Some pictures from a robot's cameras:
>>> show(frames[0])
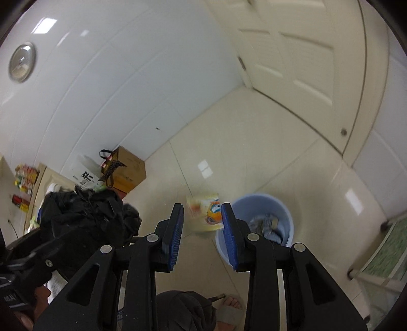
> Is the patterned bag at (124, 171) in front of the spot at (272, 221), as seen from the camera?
nope
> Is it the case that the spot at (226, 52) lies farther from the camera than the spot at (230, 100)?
nope
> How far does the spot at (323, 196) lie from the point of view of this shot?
The camera sees the spot at (323, 196) at a depth of 53.8cm.
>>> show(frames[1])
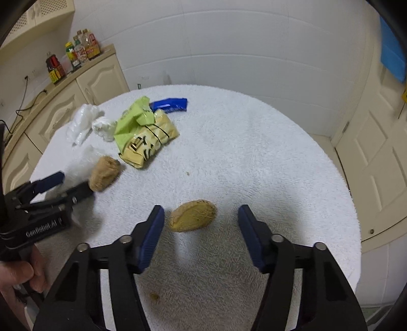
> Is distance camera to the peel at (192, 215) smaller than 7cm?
nope
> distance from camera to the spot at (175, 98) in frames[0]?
From the lens, the spot at (175, 98) in frames[0] is about 103.9cm away.
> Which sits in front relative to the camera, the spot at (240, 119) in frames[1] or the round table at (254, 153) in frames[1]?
Of the round table at (254, 153) in frames[1] and the spot at (240, 119) in frames[1], the one nearer the lens is the round table at (254, 153) in frames[1].
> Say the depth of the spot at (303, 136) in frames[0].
In camera coordinates, the spot at (303, 136) in frames[0] has a depth of 70.7cm.
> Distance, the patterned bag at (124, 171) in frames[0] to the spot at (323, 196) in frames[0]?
distance from the patterned bag at (124, 171) in frames[0] to the spot at (323, 196) in frames[0] is roughly 122.2cm
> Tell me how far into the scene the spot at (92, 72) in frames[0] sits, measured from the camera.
The distance between the lens and the spot at (92, 72) in frames[0] is 65.9cm.
